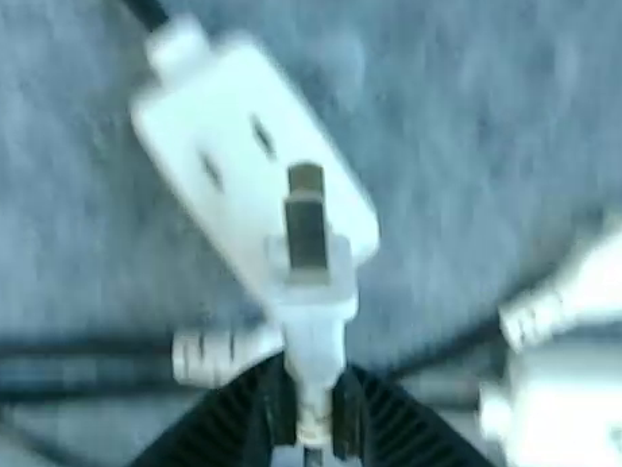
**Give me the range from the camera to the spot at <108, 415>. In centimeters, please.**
15.4 centimeters.

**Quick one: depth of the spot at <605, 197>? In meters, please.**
0.142 meters.

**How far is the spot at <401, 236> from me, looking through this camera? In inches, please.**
5.6 inches.

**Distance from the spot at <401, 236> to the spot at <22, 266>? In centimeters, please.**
8.5 centimeters.

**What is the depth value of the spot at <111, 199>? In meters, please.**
0.136 meters.

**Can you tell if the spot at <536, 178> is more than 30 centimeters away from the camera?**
No.

